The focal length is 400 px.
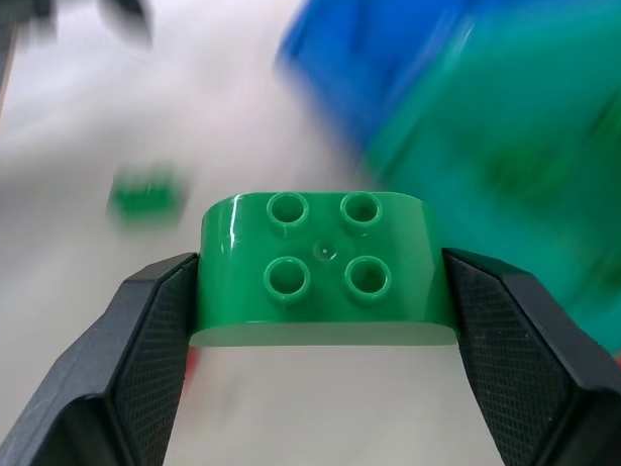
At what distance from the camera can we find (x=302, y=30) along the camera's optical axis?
237 millimetres

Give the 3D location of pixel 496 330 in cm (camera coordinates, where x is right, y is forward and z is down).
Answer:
(3.4, 7.4, 1.8)

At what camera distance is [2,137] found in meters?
0.283

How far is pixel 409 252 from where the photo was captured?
0.289ft

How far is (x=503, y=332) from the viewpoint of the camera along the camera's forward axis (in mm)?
71

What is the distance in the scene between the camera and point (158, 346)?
70mm

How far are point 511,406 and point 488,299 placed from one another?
0.062ft

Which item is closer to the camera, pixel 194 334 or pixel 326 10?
pixel 194 334

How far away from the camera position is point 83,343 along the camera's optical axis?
0.204 ft

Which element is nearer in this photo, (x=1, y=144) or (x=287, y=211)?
(x=287, y=211)

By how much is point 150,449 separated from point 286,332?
33 mm

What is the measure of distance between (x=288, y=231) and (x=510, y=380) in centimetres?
5.0

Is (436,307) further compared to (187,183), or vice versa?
(187,183)

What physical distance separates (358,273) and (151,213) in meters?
0.170

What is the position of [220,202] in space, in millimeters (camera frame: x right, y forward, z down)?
(-22, 97, -7)

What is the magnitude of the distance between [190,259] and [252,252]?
0.020 metres

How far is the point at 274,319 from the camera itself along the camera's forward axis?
0.259ft

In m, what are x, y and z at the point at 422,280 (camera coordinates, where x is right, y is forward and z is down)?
(0.024, 0.086, 0.010)

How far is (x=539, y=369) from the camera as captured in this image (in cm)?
6.2

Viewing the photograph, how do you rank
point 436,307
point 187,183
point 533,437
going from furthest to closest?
point 187,183 > point 436,307 > point 533,437

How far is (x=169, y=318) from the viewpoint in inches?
3.05

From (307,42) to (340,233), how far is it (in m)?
0.194

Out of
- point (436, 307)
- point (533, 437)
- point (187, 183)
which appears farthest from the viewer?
point (187, 183)
